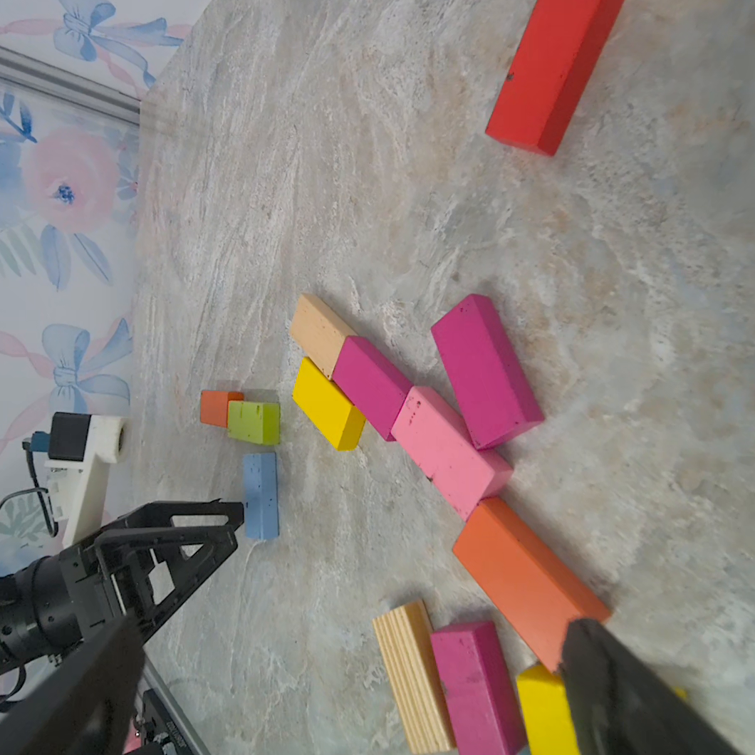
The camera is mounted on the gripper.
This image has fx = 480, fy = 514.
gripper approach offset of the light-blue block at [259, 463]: 238 mm
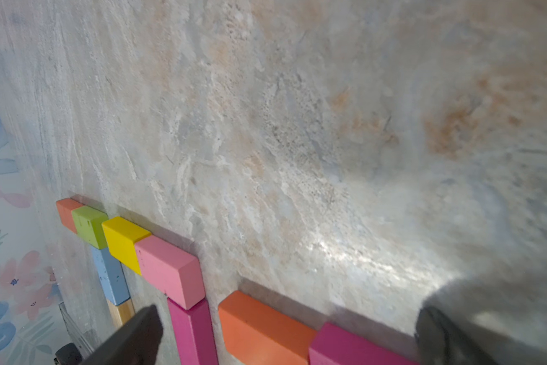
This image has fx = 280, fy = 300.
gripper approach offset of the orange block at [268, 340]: 22 mm
